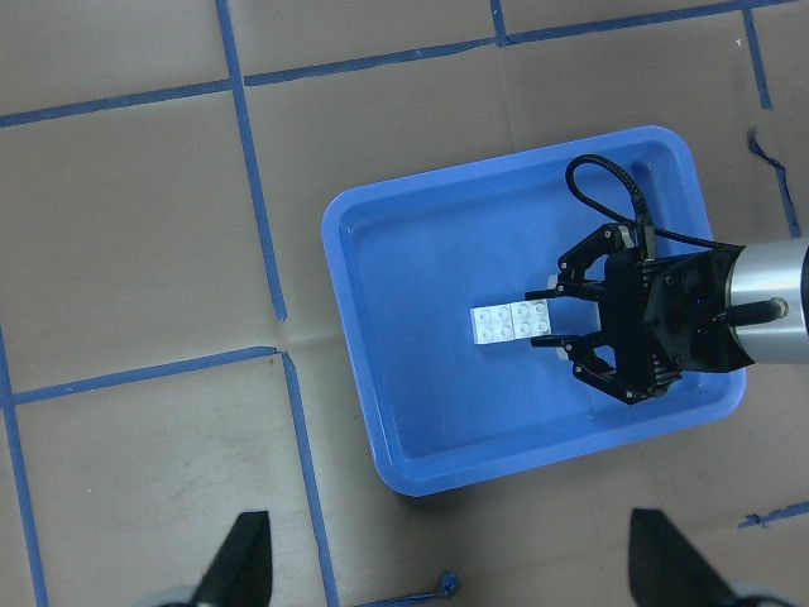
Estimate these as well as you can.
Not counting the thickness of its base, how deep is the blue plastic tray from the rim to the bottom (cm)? About 3.1cm.
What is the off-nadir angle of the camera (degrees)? About 4°.
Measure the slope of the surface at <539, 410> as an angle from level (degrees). About 0°.
